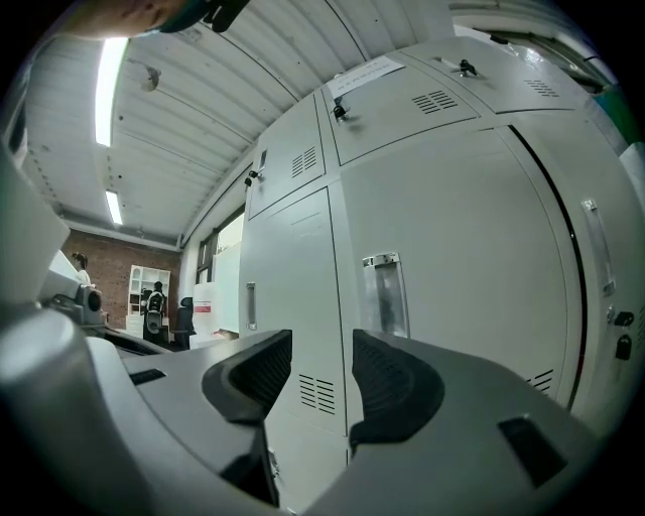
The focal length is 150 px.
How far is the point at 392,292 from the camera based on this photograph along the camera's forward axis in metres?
0.167

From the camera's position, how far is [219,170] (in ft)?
5.780

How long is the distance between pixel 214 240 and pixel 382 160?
3276 mm

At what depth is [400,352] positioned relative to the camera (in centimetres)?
6.4

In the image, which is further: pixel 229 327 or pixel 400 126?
pixel 229 327

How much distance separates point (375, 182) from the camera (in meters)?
0.207

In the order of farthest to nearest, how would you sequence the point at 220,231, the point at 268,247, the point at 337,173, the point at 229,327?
the point at 220,231, the point at 229,327, the point at 268,247, the point at 337,173

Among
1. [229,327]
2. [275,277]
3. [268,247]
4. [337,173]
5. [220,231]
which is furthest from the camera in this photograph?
[220,231]

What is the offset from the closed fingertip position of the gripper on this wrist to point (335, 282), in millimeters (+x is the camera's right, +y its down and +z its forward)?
(28, -13, 109)

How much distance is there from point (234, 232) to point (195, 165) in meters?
1.145

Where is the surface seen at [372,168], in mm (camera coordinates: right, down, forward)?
(81, -135, 213)

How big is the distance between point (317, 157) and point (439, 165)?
0.231 meters

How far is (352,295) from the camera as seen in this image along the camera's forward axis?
0.647 feet

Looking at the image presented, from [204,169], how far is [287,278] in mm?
2438

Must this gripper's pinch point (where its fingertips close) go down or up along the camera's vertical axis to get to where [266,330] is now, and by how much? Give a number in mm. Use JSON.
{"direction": "down", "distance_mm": 99}

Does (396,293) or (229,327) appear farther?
(229,327)

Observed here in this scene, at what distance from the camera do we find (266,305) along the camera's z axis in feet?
0.957

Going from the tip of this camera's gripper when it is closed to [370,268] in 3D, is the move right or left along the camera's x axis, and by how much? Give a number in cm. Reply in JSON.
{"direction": "right", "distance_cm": 7.0}

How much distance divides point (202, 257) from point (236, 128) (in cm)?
276.7

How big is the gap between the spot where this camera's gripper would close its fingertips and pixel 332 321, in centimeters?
11.1

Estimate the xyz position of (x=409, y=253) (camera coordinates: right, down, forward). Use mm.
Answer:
(105, -1, 165)

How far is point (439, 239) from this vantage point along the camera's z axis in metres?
0.147

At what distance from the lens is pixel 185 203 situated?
2.168 meters

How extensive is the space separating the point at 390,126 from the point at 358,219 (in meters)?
0.186

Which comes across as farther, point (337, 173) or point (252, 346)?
point (337, 173)

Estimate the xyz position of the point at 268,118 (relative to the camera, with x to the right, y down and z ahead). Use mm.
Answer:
(-546, -1440, 1242)

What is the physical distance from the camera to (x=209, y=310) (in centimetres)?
116.1
